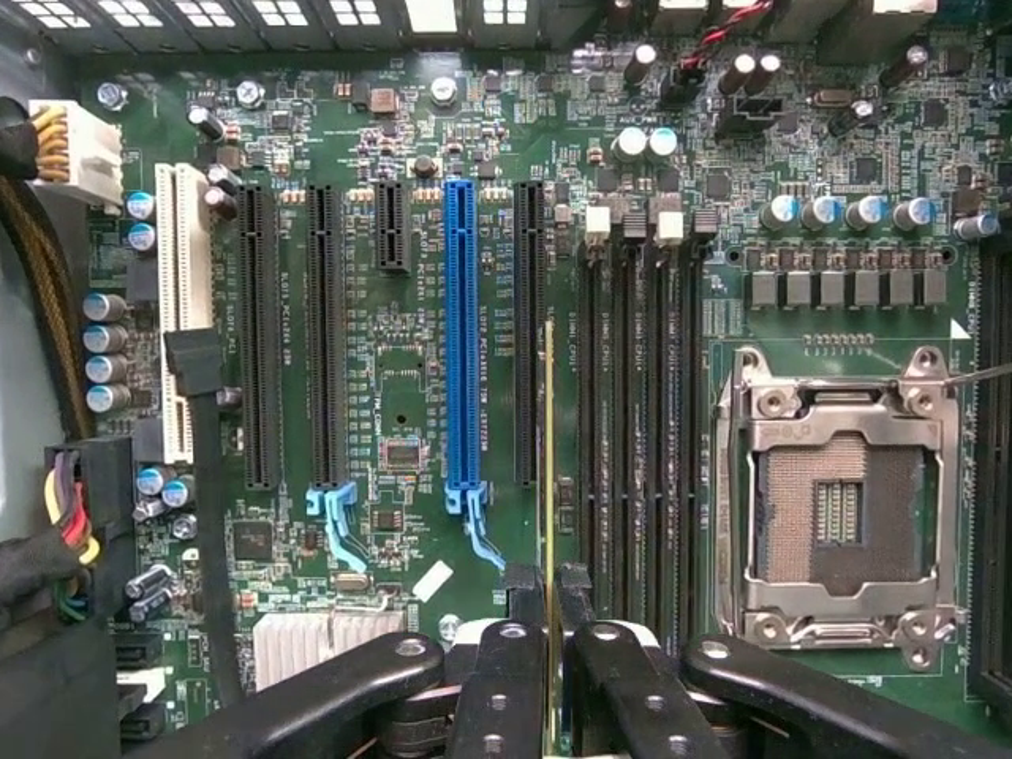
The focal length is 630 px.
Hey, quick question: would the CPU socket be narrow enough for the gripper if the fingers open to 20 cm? yes
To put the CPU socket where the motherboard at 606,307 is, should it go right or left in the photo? left
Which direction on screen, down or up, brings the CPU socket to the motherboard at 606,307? up
